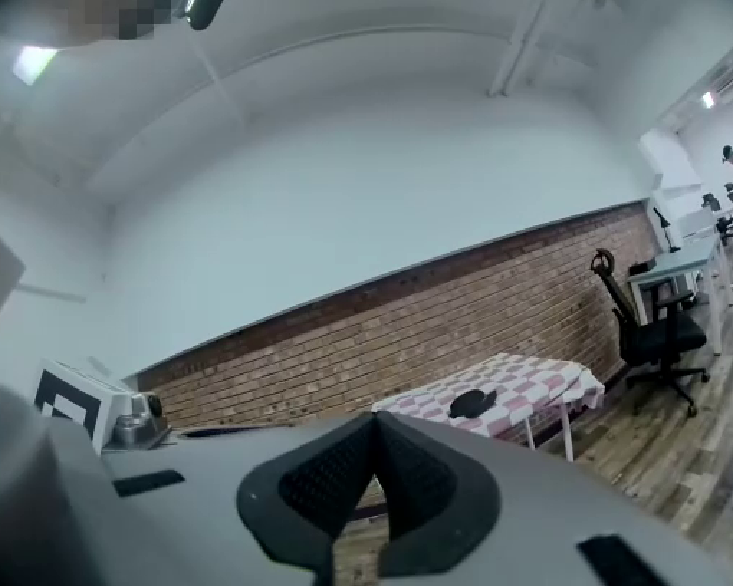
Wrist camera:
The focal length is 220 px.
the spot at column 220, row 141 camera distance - 136 cm
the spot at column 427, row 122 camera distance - 133 cm
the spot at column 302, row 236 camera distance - 120 cm
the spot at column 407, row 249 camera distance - 116 cm
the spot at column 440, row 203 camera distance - 121 cm
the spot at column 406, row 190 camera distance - 123 cm
